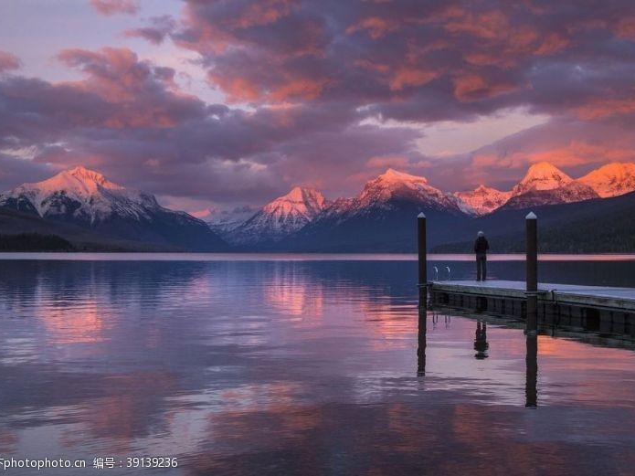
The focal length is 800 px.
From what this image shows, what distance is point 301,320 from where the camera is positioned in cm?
4512

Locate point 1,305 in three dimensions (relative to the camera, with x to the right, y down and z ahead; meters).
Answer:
(-20.99, 4.49, 53.31)

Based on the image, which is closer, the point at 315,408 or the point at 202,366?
the point at 315,408

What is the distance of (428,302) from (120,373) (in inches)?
1494

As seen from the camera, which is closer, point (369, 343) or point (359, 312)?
point (369, 343)

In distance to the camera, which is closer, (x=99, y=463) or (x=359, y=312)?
(x=99, y=463)

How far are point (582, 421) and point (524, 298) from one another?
2847 centimetres

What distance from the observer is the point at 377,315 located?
4741 centimetres

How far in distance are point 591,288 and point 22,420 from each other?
37.7 m

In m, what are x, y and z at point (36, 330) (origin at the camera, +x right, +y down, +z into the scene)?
(-13.60, 4.46, 38.82)

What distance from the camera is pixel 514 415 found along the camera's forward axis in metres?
19.2

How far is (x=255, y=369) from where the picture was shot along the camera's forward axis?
87.8 ft

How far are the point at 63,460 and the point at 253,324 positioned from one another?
2703 cm

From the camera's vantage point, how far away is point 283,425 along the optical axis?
60.2ft

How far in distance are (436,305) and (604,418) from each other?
3929 centimetres

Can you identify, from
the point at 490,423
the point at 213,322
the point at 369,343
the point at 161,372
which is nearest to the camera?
the point at 490,423

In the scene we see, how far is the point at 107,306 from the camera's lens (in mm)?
53663

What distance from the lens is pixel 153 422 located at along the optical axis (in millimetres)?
18634

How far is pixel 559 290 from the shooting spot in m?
44.3

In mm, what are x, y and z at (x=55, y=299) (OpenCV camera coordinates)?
(-19774, 4619, 60560)

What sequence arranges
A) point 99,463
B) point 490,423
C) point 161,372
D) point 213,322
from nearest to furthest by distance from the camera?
point 99,463 < point 490,423 < point 161,372 < point 213,322

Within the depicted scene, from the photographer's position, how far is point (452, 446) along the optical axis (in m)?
16.4

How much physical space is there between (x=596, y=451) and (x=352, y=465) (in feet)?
16.2
